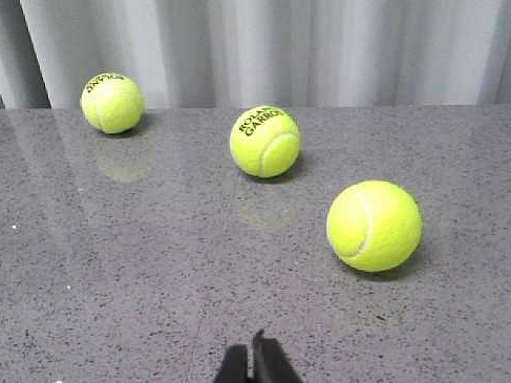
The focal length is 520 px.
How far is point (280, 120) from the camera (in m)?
0.476
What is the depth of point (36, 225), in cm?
46.6
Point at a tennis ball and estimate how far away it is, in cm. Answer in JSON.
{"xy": [375, 220], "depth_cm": 35.0}
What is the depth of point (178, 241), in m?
0.433
